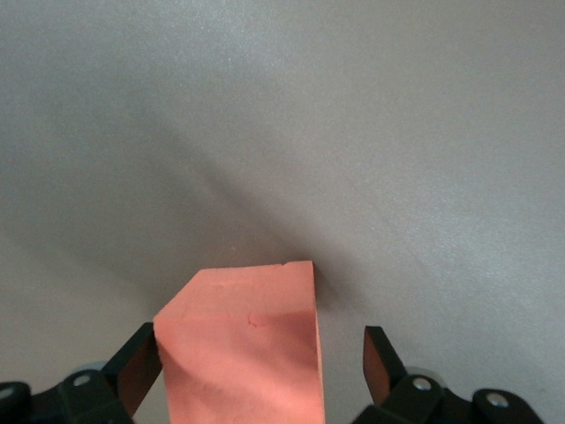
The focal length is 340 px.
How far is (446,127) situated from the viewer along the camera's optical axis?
0.165 m

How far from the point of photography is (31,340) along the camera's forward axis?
200 mm

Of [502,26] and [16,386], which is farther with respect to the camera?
[502,26]

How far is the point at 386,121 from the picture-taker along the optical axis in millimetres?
167

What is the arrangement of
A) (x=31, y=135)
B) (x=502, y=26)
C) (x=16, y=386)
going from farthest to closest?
(x=31, y=135)
(x=502, y=26)
(x=16, y=386)

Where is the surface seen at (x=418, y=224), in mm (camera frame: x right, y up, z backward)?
(68, -5, -173)

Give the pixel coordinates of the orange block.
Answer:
(242,350)

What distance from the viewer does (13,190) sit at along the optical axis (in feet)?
0.614

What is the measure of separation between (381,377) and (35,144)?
0.204m

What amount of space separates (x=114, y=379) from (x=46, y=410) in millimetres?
19

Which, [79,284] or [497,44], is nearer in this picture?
[497,44]

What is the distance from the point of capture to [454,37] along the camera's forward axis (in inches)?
6.27

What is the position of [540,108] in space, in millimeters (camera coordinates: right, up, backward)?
(121, 51, -161)

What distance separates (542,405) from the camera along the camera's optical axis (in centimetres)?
18.2

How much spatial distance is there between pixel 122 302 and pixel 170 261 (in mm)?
39

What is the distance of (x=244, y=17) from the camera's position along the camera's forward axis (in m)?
0.165

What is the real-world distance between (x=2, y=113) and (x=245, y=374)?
0.186 m

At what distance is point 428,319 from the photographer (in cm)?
18.0
